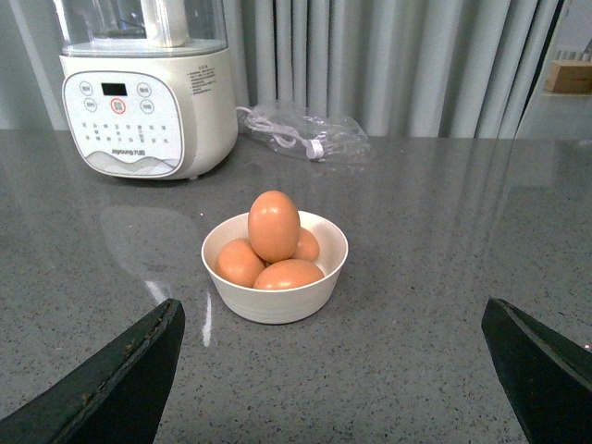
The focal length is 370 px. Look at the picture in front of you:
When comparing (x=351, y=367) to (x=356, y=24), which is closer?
(x=351, y=367)

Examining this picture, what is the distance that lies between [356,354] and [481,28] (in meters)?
0.616

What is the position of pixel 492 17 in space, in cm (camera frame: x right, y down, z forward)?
(32.2, -34.5, 60.0)

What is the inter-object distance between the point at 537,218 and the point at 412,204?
0.147 m

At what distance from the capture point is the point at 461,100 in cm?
68.9

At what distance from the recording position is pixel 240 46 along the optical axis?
642 millimetres

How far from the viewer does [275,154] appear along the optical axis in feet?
2.055

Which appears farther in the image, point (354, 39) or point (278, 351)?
point (354, 39)

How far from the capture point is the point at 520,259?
367 mm

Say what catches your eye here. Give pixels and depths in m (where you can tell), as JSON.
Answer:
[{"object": "crumpled clear plastic bag", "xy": [301, 129]}, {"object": "round white bowl", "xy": [278, 300], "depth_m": 0.263}, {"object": "top egg", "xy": [275, 225], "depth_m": 0.284}]

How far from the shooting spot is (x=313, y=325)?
28.9cm

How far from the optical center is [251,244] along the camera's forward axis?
30.6cm

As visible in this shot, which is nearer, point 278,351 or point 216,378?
point 216,378

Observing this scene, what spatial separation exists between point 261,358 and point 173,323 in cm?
18.2

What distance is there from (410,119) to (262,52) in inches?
12.12

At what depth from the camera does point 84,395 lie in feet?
0.211

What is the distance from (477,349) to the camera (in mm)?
269

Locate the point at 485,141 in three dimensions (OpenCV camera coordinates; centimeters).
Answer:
(35.9, -16.4, 69.7)
